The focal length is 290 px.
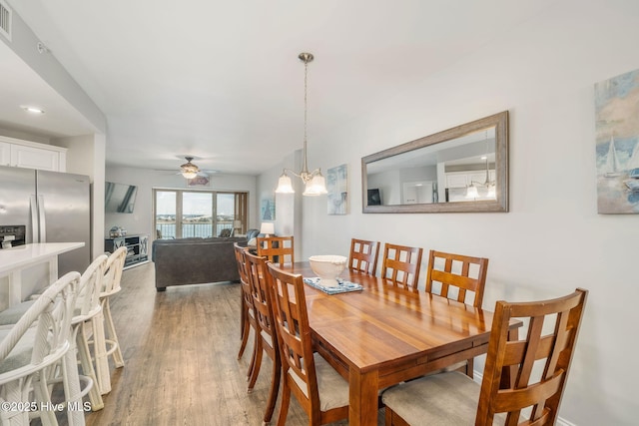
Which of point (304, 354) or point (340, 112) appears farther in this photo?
point (340, 112)

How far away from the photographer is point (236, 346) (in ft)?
9.15

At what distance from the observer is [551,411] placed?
106cm

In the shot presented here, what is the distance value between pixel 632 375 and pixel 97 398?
120 inches

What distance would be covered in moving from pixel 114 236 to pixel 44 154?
3.96 metres

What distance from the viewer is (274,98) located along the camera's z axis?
3.14 meters

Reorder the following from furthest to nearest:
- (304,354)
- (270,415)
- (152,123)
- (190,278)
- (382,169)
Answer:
(190,278), (152,123), (382,169), (270,415), (304,354)

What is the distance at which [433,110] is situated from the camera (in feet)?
8.41

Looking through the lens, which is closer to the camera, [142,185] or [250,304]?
[250,304]

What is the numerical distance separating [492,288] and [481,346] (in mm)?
884

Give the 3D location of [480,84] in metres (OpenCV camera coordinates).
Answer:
(1.22, -0.97, 2.16)

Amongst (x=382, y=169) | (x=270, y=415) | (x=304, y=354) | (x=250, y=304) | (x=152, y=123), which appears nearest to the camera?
(x=304, y=354)

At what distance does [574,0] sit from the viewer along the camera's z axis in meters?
1.62

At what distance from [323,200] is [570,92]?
3.23m

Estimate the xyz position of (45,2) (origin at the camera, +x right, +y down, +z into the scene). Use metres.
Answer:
(-1.63, -1.25, 1.71)

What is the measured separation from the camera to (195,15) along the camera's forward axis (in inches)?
71.9

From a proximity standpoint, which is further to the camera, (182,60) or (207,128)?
(207,128)

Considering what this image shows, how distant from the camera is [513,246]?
6.31ft

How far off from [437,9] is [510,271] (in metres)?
1.76

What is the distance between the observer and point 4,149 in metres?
3.10

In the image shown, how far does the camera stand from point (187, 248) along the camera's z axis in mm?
4754

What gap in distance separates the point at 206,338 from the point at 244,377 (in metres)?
0.89

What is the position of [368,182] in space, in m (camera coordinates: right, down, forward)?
(0.59, -0.37, 3.43)
